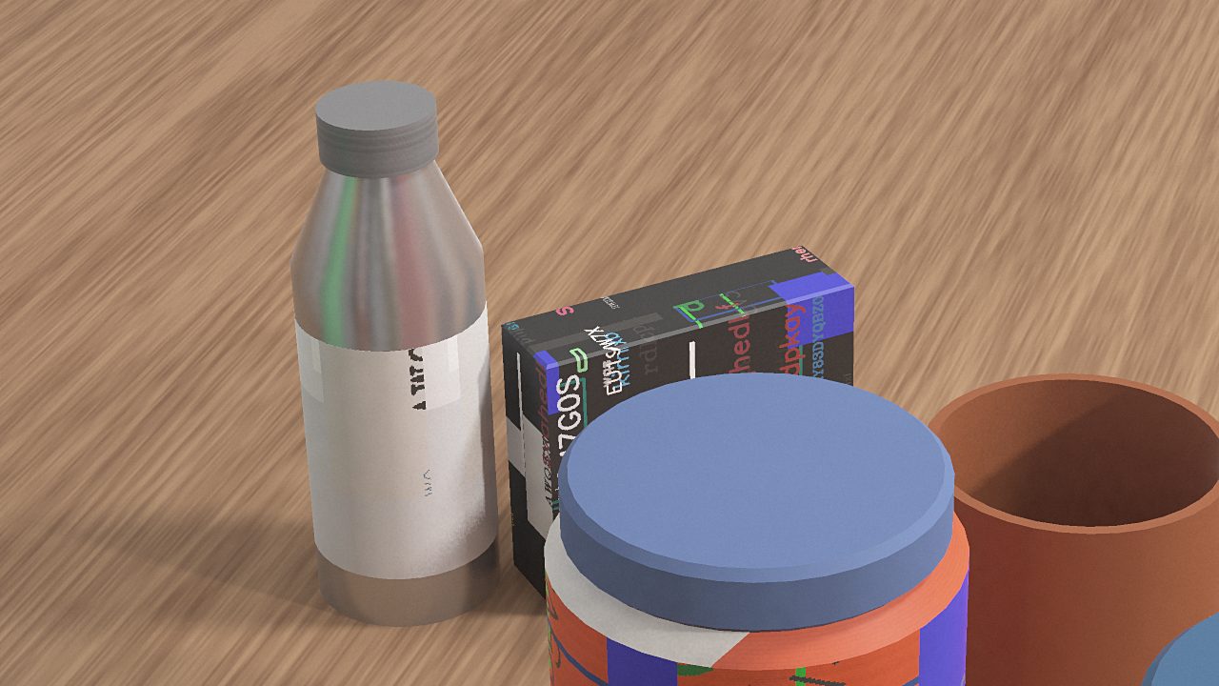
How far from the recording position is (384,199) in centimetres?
74.0

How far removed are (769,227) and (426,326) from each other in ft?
0.857

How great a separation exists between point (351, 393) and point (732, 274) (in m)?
0.110

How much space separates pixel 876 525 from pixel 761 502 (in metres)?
0.024

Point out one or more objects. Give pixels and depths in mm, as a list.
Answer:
- bottle (394, 368): 752 mm

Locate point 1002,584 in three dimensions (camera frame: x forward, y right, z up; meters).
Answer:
(0.689, 0.090, -0.055)

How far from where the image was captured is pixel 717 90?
3.564 feet

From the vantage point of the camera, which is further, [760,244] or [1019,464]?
[760,244]

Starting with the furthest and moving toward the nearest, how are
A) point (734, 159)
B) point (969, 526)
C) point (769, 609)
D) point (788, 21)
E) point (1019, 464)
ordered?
1. point (788, 21)
2. point (734, 159)
3. point (1019, 464)
4. point (969, 526)
5. point (769, 609)

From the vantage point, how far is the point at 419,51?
3.691ft

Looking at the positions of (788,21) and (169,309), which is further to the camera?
(788,21)

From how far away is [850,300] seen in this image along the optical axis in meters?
0.792

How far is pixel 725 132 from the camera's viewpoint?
1.054 m

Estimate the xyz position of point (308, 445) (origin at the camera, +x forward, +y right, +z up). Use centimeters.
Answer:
(78.2, -7.9, -2.7)

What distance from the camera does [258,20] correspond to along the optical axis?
3.795 ft

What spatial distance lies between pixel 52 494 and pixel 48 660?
0.274 ft

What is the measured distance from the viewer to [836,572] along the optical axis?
0.580 metres

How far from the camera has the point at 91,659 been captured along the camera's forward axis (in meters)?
0.780
